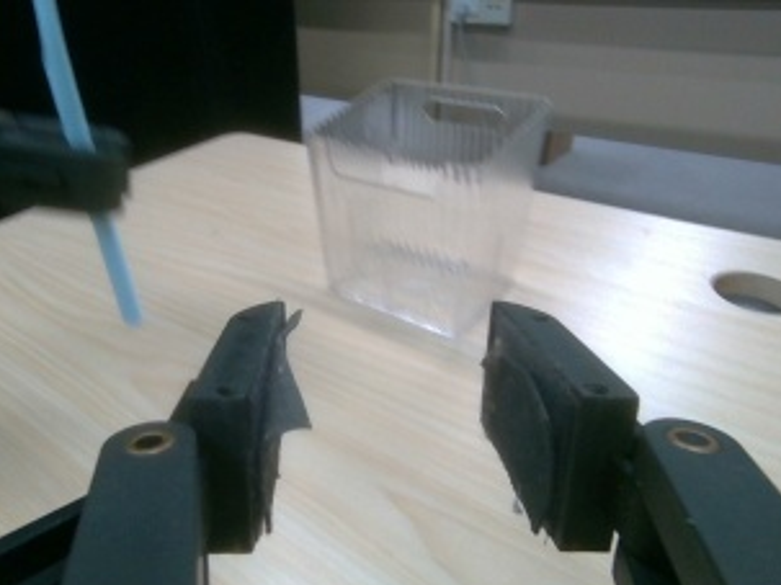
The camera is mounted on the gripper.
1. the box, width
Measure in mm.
126 mm
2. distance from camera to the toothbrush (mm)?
210 mm
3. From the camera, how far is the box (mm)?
284 mm
